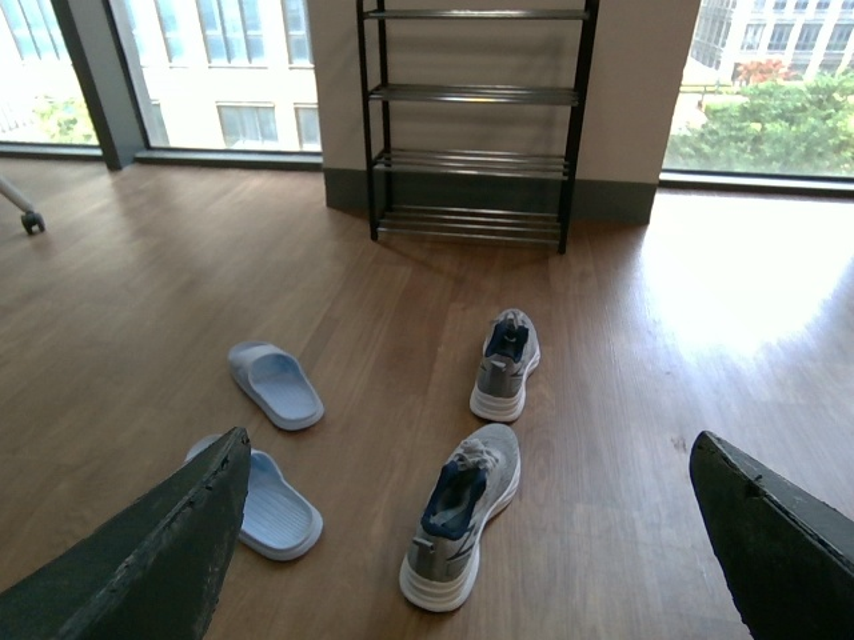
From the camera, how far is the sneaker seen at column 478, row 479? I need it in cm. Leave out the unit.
59.2
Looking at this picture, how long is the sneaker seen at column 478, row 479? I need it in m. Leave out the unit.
0.253
